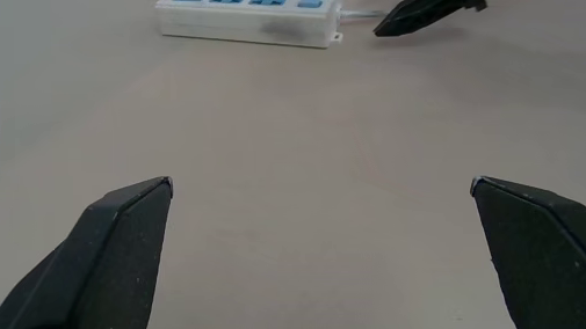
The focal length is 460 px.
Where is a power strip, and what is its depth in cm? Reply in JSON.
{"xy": [289, 15], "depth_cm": 38.5}
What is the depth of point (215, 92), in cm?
36.3
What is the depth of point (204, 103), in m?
0.354
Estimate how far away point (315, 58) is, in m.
0.380
